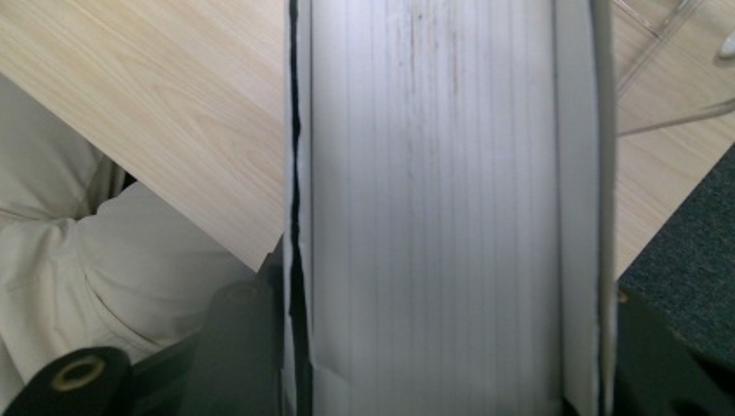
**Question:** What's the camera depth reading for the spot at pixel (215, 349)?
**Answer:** ~61mm

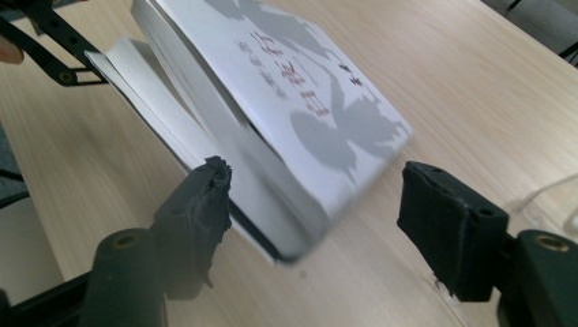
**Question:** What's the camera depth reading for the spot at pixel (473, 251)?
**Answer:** ~69mm

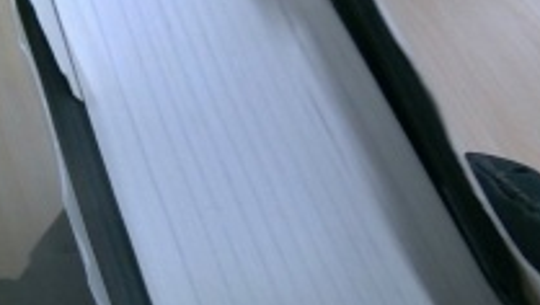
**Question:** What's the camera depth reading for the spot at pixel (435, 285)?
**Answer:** ~77mm

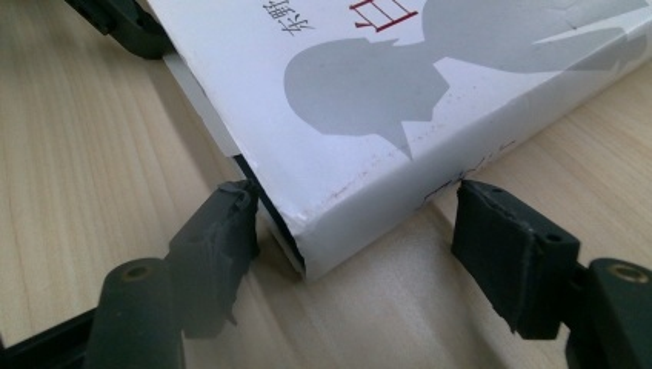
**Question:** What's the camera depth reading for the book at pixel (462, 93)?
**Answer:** ~86mm

